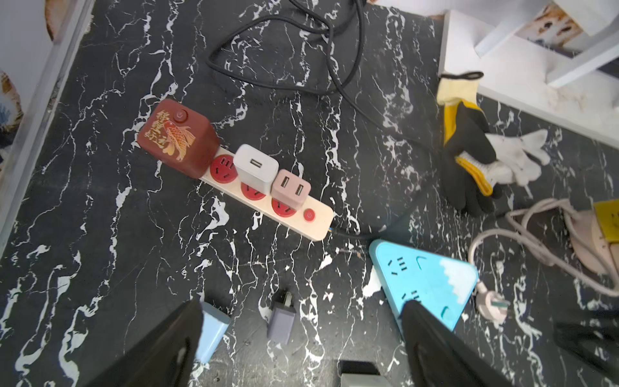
In this image, how far are the gripper's fingertips from the dark grey plug?

The dark grey plug is 18.6 centimeters away.

In this image, how far are the gripper's fingertips from the socket near column 314, row 229?

The socket near column 314, row 229 is 18.7 centimeters away.

